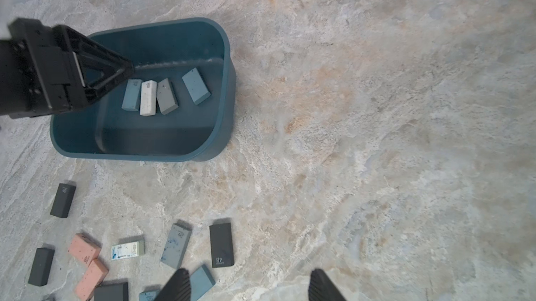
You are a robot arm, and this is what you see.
> lateral offset of the white eraser at [148, 98] from the gripper fingers? In cm, please.
Just about 14.9 centimeters to the left.
> Moving forward 50 centimeters along where it's aimed, does the hand stay short of the white eraser at [148, 98]? Yes or no?
no
